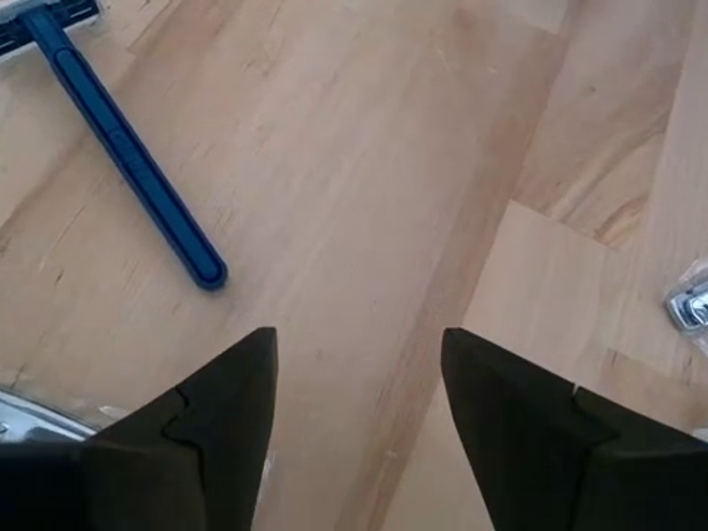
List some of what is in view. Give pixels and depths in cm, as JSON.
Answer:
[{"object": "blue razor", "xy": [117, 140], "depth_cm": 13.7}]

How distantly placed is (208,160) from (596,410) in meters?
0.131

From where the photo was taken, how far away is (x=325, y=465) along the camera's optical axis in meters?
0.133

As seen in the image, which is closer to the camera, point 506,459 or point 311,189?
point 506,459

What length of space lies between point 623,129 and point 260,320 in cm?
15.5

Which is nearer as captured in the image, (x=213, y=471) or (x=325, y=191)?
(x=213, y=471)

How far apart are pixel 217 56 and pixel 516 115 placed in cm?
11.2

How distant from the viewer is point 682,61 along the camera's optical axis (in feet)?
0.674

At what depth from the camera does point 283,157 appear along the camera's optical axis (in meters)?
0.160

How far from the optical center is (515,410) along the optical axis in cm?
7.6

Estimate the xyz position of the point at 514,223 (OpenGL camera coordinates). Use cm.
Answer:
(5.4, 1.4, -16.8)

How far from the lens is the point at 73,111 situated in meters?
0.152

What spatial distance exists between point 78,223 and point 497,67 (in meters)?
0.160

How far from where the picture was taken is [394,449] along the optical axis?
13.8cm

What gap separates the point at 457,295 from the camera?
0.156m

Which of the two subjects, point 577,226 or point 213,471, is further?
point 577,226

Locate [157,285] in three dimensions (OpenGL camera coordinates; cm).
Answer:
(-5.9, -0.6, -14.0)

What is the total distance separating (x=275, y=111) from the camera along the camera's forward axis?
16.5cm
